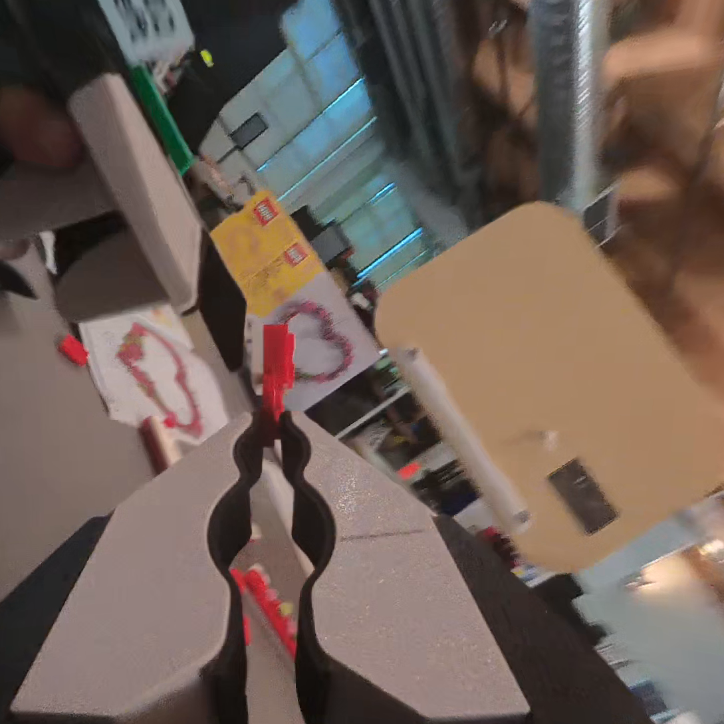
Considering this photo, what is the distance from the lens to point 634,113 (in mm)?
4839

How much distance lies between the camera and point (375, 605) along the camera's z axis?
0.244 ft

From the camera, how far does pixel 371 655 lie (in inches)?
2.60

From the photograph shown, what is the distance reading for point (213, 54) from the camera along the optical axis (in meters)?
5.449

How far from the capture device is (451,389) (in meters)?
0.568

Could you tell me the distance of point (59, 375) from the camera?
0.272m

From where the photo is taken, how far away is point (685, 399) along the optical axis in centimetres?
59.1
